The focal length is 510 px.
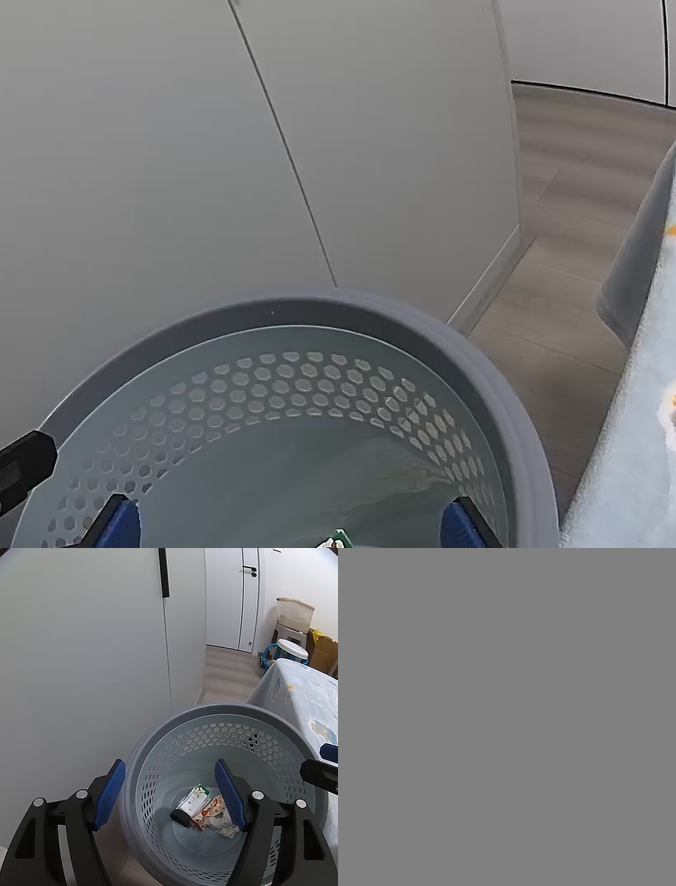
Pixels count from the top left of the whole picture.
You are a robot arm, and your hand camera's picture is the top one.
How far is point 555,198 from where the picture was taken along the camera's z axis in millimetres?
1098

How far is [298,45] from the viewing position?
0.431 metres

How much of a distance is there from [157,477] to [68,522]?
0.228 feet

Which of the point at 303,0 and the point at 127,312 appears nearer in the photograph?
the point at 127,312

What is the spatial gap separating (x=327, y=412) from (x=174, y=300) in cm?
17.2

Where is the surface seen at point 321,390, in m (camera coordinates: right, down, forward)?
(-0.009, 0.068, 0.286)

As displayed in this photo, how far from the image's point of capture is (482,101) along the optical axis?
2.378ft

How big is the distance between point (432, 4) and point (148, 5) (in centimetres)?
39.6

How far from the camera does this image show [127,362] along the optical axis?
0.263 metres

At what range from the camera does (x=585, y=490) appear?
15.7 cm

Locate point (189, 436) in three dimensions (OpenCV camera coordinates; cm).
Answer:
(-9.4, 10.2, 29.6)

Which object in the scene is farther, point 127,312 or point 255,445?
point 127,312

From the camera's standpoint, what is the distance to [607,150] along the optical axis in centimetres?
123.1

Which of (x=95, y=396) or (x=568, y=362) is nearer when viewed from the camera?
(x=95, y=396)

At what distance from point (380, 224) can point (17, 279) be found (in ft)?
1.321

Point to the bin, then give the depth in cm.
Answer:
(488, 390), 17.7 cm

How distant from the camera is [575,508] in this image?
6.02 inches

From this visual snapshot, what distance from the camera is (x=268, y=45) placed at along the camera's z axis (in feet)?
1.333
